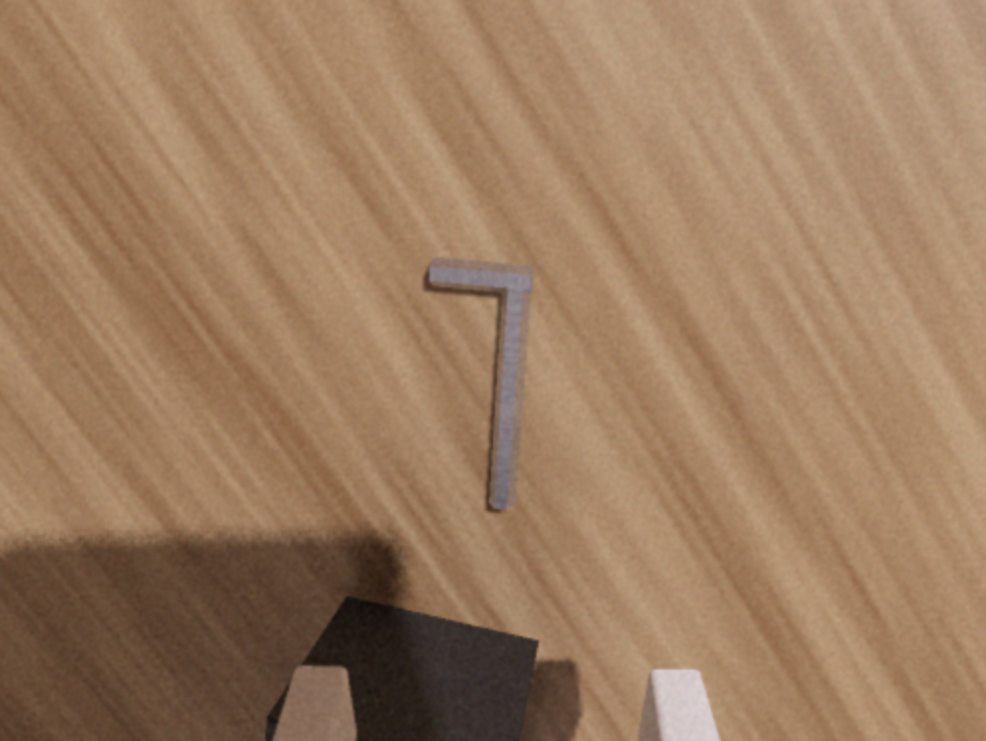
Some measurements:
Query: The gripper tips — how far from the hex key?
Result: Roughly 4.8 cm
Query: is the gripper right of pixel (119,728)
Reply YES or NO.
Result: YES
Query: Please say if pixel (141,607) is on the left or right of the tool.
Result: Left
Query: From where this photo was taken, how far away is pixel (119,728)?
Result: Roughly 16.6 cm
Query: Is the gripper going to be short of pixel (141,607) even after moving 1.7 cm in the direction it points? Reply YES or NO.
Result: YES
